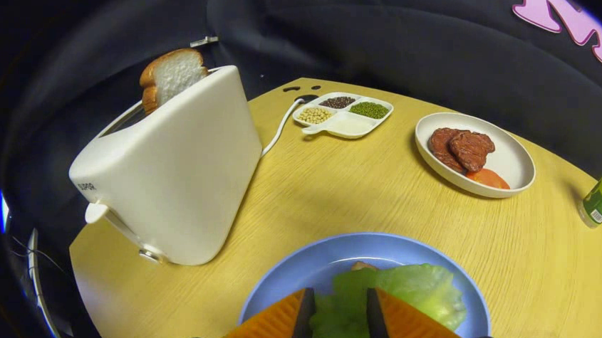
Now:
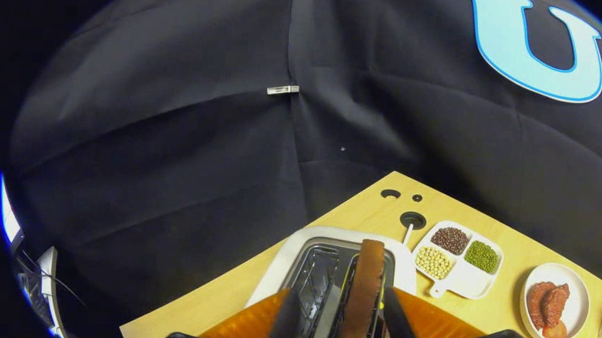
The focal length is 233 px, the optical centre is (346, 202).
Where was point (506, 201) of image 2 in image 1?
[403, 78]
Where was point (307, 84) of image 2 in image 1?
[225, 34]
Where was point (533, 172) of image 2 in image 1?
[418, 46]
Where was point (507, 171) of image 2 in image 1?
[394, 51]
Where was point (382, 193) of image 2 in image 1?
[284, 90]
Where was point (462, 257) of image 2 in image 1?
[344, 110]
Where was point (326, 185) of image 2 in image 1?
hidden
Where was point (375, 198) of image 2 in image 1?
[277, 93]
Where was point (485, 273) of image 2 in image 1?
[370, 118]
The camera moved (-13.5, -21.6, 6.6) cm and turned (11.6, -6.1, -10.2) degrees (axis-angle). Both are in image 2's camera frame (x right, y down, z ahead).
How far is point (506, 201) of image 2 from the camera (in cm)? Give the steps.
Same point in image 1: (403, 78)
Lens distortion: too large to triangulate
Depth by eye ≈ 47.5 cm
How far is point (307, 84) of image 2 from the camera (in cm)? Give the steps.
Same point in image 1: (225, 34)
Lens distortion: too large to triangulate
Depth by eye ≈ 64.6 cm
